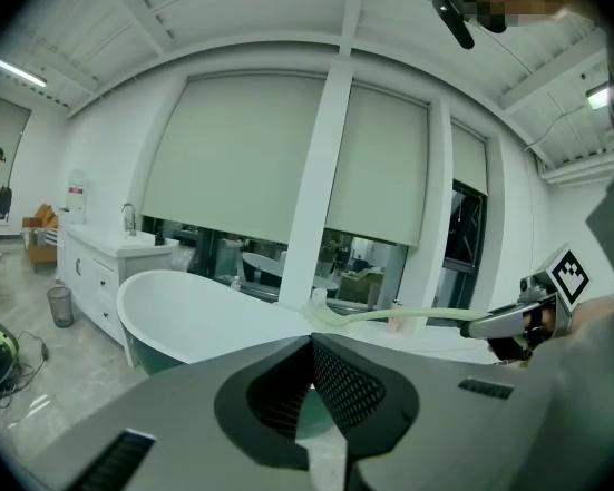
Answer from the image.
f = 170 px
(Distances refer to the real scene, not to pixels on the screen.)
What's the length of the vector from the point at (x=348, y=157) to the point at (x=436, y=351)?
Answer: 1712 mm
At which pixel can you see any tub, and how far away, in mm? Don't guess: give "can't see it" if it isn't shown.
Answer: (x=179, y=310), 803 mm
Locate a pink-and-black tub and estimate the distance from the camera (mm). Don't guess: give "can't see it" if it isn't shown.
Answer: can't see it
